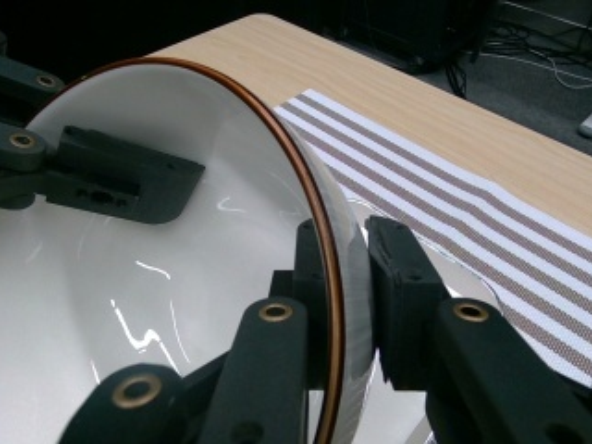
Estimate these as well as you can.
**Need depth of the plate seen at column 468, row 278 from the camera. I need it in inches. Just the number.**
10.6

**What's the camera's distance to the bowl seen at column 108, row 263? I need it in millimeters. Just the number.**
173

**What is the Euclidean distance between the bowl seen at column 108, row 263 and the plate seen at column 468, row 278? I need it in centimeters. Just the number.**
22.1

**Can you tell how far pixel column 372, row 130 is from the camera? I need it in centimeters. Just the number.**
40.0

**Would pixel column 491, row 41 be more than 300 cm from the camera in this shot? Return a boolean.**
False

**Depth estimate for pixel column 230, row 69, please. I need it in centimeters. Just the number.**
47.5

